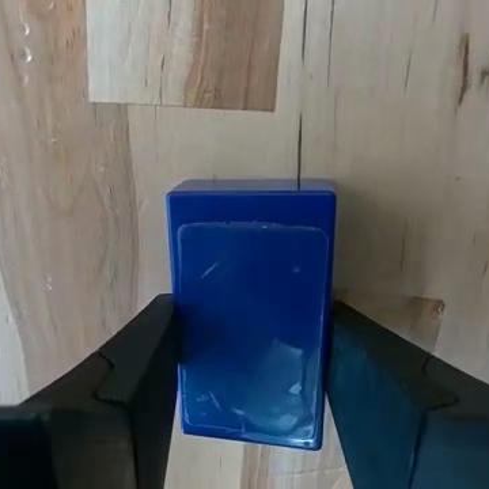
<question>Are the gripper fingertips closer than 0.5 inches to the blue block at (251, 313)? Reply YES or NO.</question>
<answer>NO.</answer>
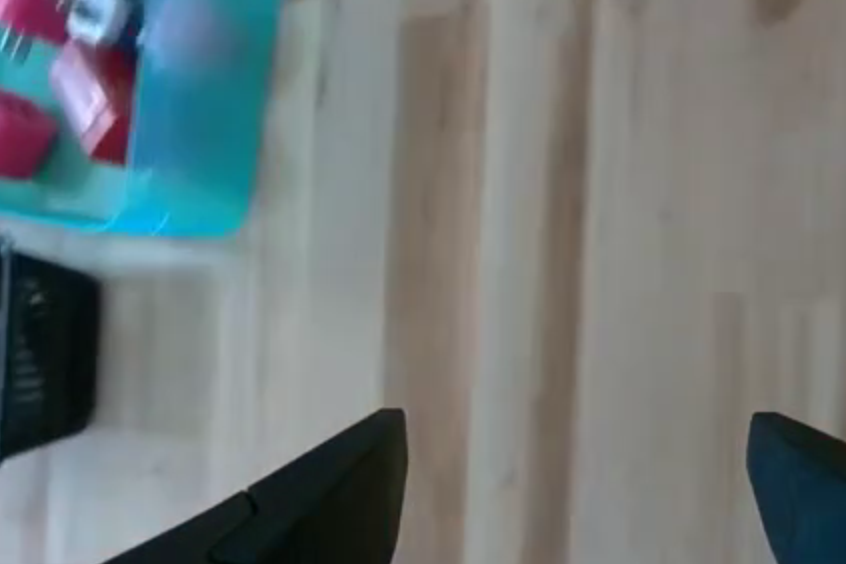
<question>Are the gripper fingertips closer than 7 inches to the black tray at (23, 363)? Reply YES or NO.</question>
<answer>NO.</answer>
